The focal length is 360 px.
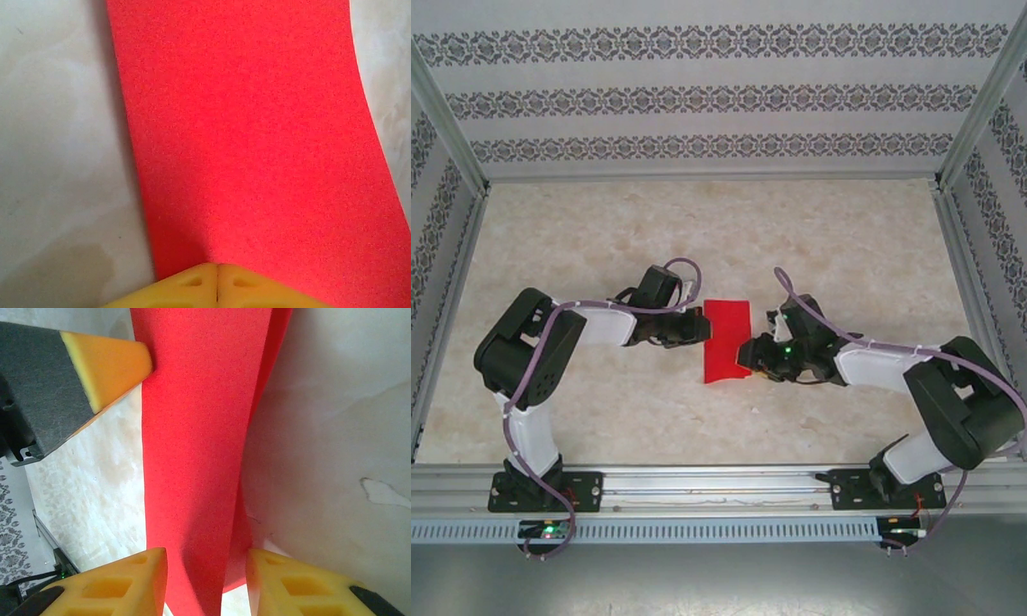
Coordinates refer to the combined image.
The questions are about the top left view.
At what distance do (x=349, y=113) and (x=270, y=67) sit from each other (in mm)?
44

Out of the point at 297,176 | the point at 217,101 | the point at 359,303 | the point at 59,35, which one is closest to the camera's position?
the point at 59,35

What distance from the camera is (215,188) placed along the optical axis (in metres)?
0.092

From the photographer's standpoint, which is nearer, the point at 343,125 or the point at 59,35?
the point at 59,35

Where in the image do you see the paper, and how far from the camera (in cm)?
[247, 114], 9.8 cm

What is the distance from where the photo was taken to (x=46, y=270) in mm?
68

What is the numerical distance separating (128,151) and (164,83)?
1.7cm

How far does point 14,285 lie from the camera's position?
0.213 ft

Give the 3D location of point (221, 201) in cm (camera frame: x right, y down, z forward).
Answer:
(0.4, 1.3, 9.4)

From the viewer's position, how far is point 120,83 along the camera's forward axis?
7.4 cm

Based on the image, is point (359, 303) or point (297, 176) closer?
point (297, 176)

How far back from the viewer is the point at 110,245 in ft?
0.251

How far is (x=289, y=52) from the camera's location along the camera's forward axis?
0.106 meters

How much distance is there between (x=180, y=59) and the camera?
82mm

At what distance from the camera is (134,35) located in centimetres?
7.4

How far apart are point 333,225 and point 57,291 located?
3.81 inches

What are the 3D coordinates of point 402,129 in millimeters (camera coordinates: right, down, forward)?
(96, -12, 169)
